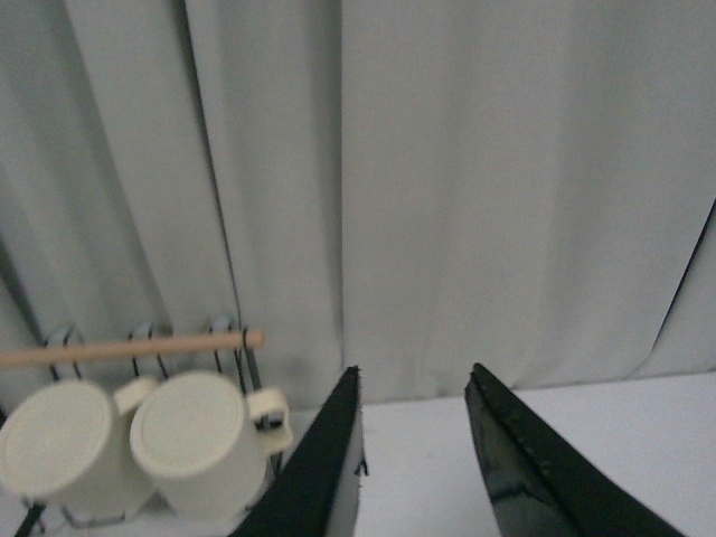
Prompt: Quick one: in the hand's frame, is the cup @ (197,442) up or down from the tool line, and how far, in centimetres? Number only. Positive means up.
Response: -15.5

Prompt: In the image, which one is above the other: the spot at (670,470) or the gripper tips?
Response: the gripper tips

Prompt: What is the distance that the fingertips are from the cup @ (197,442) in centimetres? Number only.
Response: 21.6

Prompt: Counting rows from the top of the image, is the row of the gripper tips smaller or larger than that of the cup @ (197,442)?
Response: smaller

